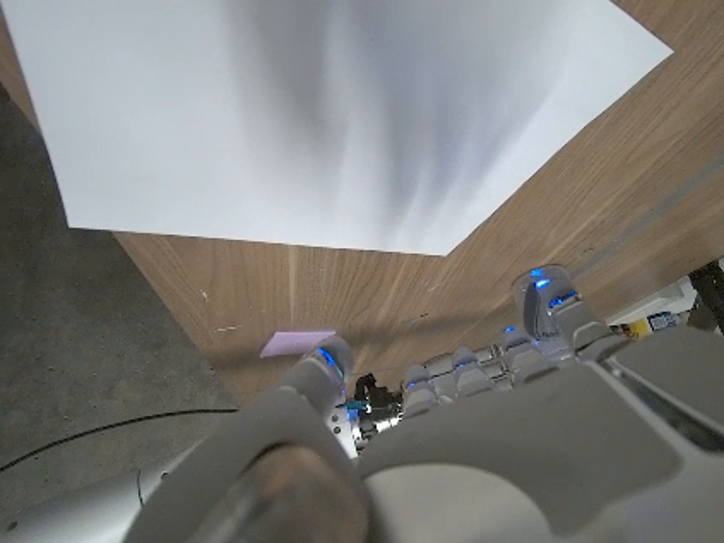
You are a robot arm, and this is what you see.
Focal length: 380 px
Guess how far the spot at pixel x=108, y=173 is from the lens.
The camera is 22.0 cm from the spot at pixel x=108, y=173.
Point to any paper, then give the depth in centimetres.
x=319, y=108, 20.2 cm
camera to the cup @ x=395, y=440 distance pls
The camera can't see the cup from here.
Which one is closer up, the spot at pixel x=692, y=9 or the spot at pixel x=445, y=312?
The spot at pixel x=692, y=9, I think.
